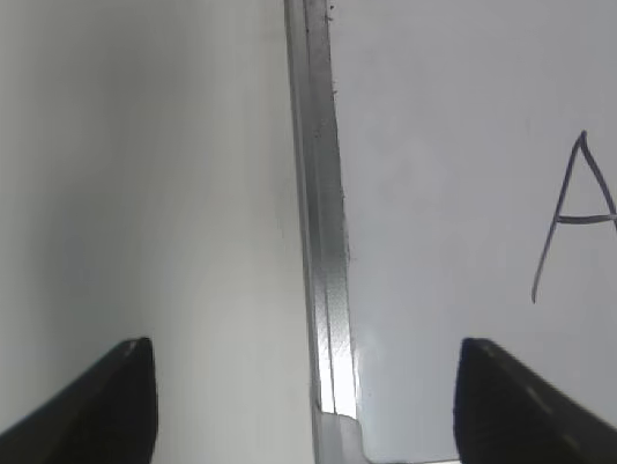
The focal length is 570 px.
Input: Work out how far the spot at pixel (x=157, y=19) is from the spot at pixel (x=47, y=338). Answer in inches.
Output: 6.2in
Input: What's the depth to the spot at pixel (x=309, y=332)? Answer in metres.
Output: 0.269m
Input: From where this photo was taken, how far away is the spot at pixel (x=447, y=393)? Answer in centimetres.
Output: 26.8cm
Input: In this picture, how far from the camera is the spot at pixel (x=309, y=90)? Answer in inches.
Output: 10.6in
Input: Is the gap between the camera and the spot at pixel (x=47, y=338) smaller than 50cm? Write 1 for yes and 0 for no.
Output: 1
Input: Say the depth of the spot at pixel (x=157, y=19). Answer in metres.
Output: 0.268m
